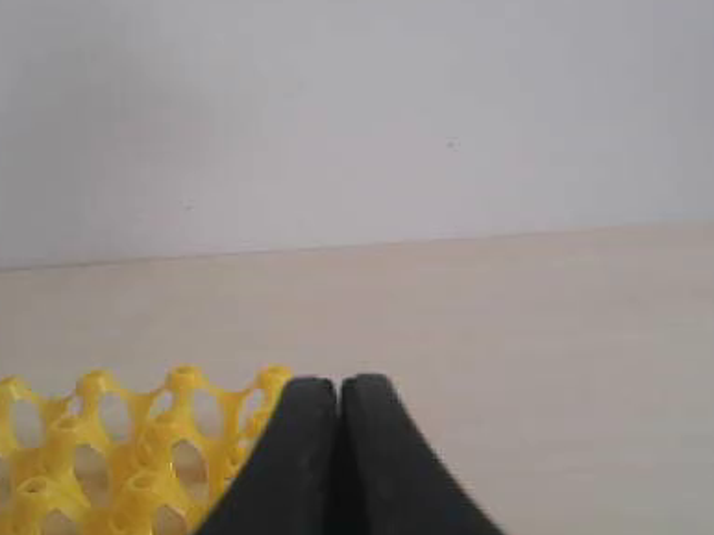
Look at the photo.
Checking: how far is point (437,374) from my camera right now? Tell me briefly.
The depth of point (437,374) is 55.7 centimeters.
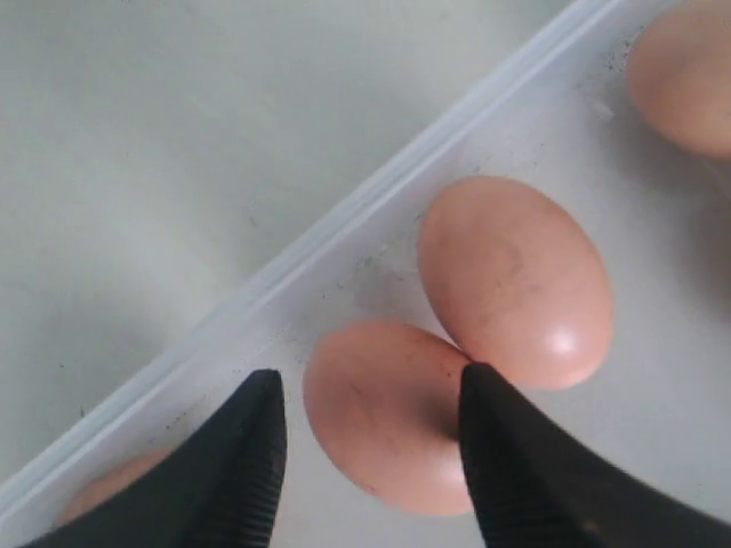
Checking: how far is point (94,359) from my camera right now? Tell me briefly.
The depth of point (94,359) is 18.6 centimeters.
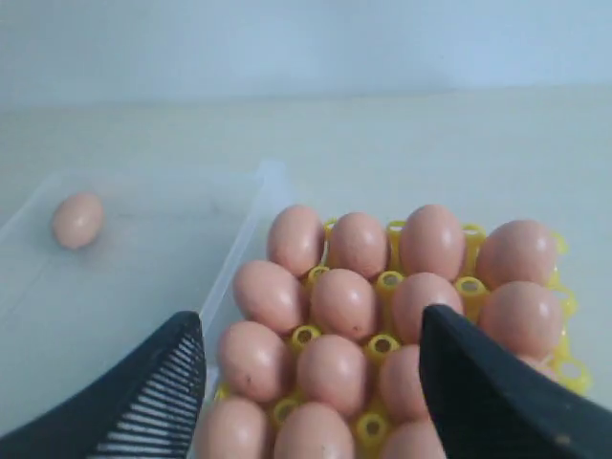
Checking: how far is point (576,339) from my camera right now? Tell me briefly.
The depth of point (576,339) is 30.5 centimeters.
